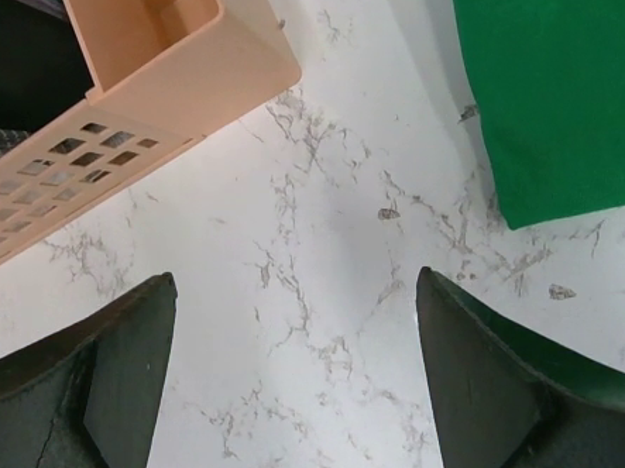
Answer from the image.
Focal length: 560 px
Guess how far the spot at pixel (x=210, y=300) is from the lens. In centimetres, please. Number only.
30.4

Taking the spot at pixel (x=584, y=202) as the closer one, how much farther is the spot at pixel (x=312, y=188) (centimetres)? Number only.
5.3

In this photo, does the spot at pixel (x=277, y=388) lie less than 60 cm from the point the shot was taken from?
Yes

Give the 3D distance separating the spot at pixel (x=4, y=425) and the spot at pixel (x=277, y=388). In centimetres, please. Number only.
23.5

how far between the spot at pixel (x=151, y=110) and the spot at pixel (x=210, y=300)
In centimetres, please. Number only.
10.9

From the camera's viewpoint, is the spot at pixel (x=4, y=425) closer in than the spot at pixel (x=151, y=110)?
Yes

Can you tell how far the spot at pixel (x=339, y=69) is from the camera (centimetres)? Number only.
28.2

